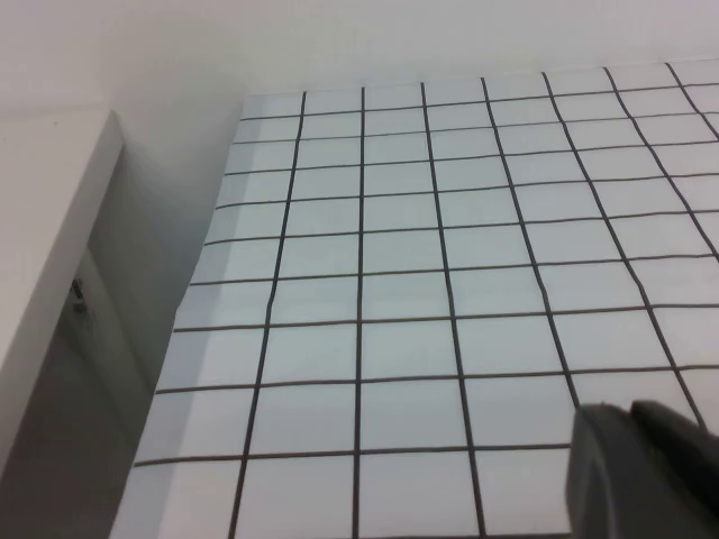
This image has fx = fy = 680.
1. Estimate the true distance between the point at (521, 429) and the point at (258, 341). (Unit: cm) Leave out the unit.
14.8
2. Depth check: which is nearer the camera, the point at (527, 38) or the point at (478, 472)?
point at (478, 472)
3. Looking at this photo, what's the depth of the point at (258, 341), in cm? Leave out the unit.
37.8
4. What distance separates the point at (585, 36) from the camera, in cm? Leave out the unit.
54.2
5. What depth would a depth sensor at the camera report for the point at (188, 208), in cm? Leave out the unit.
64.6
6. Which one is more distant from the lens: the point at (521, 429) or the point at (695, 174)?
point at (695, 174)
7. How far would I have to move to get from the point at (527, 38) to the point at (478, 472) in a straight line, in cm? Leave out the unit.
37.3
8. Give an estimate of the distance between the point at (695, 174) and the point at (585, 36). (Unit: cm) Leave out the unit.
14.9
